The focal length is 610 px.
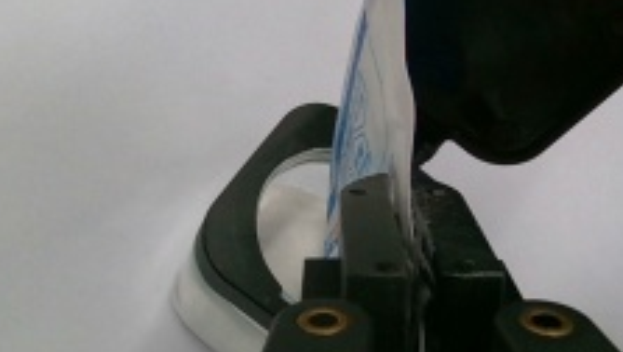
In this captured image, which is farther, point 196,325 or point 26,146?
point 26,146

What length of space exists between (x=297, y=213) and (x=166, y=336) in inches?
3.27

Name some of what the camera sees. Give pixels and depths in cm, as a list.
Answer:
- black-rimmed white container [252,250]: 17.7 cm

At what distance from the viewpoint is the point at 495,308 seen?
0.08 meters

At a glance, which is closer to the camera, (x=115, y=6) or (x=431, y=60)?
(x=431, y=60)

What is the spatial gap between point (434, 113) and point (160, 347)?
137 mm

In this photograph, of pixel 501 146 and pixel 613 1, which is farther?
pixel 501 146

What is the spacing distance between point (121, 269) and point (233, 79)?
0.349 ft

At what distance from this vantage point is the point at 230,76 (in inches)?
11.68

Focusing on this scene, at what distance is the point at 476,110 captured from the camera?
197 millimetres

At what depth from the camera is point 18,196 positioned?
242 millimetres

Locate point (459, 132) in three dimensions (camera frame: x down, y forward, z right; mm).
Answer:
(-14, 204, 50)

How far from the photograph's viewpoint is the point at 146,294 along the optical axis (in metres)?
0.24

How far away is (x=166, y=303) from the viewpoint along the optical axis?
242 millimetres

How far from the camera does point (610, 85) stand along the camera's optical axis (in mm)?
173

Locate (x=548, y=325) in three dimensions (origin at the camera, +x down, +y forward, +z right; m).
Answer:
(0.019, 0.073, 0.030)

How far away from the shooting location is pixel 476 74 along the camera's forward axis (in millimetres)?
190

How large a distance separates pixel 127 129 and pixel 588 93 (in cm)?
18.5
